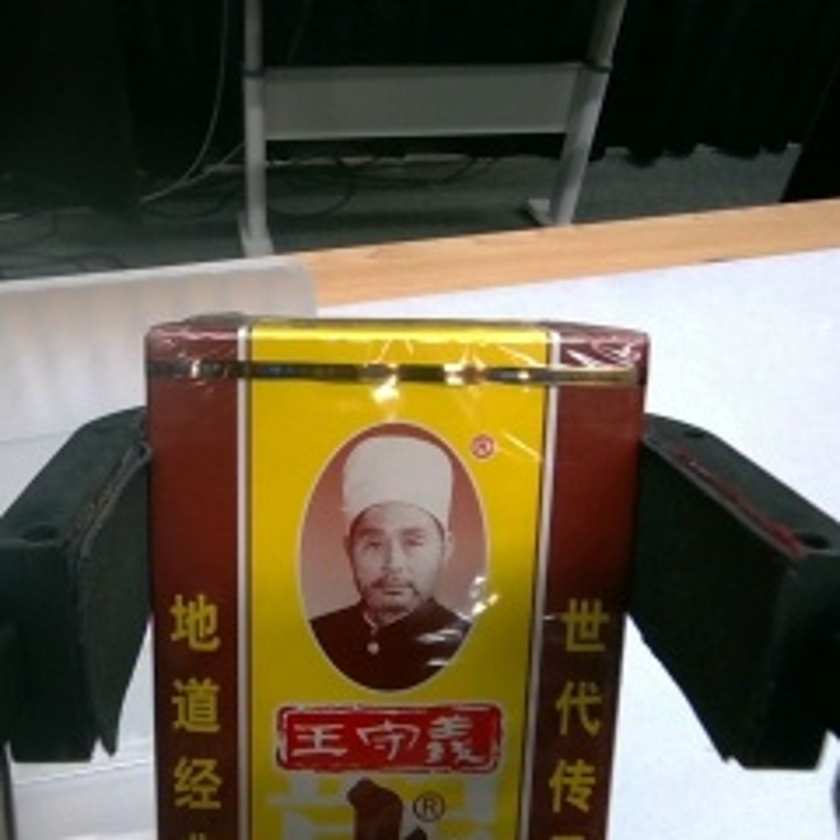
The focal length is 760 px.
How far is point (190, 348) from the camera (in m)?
0.083
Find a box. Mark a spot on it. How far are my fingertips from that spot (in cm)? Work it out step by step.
Where the fingertips would meet: at (376, 471), depth ~ 11.4 cm
Box: at (397, 456), depth ~ 8.2 cm
Ahead = object depth - fingertip depth = 8.2 - 11.4 = -3.2 cm
Right of the fingertips ~ 0.0 cm
Down from the fingertips ~ -0.4 cm
Distance = sqrt(ahead**2 + right**2 + down**2) = sqrt((-3.2)**2 + 0.0**2 + (-0.4)**2) = 3.2 cm
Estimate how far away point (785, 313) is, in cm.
40.3
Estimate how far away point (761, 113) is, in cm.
208.4
